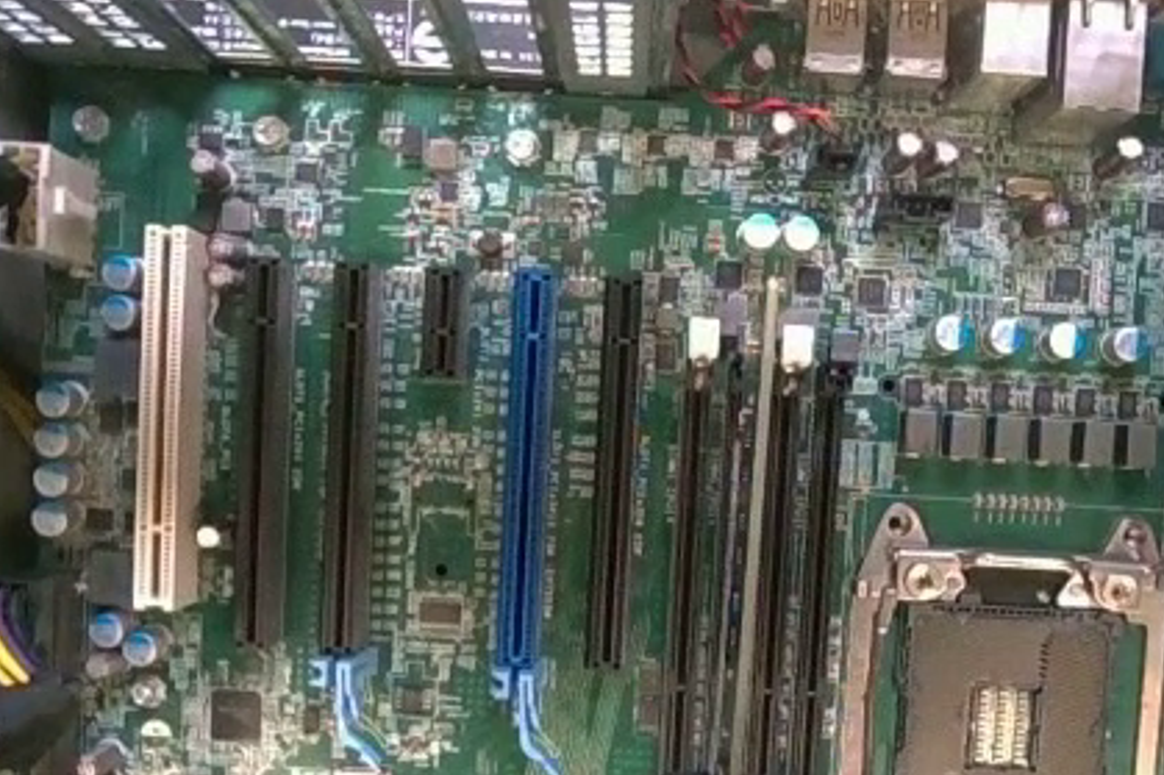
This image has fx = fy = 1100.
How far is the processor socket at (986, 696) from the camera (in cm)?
26.7
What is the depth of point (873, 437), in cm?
25.6
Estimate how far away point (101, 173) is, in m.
0.250
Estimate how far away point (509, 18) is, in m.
0.231
